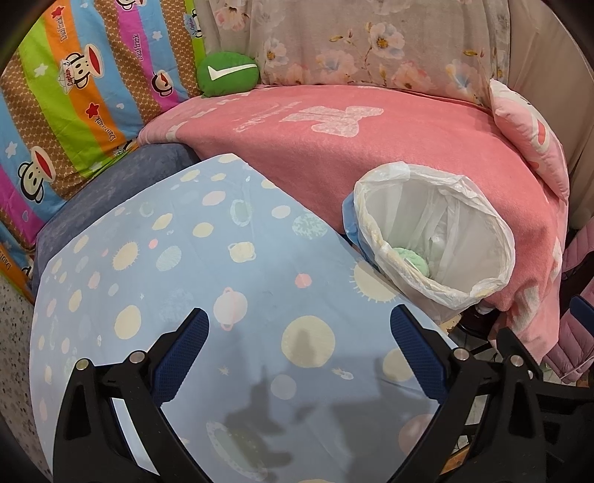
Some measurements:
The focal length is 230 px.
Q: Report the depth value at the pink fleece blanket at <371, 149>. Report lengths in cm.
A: 39.1 centimetres
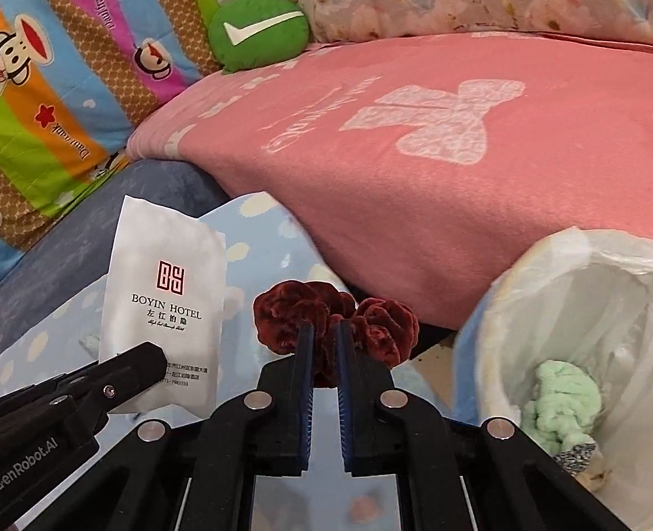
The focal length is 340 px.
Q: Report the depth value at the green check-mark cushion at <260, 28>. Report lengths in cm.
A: 95.0 centimetres
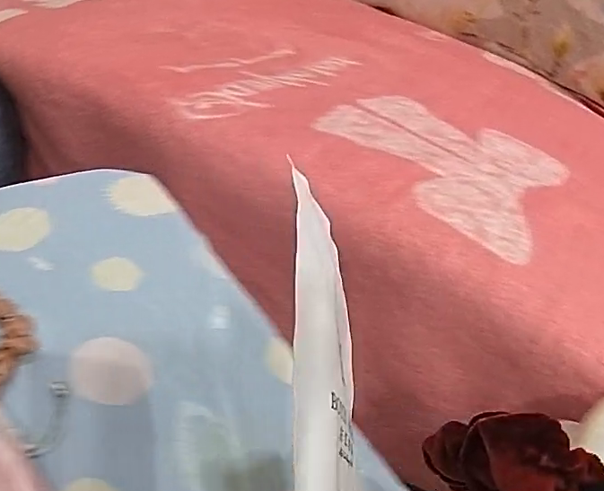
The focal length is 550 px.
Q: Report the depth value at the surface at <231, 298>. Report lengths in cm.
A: 35.7 centimetres
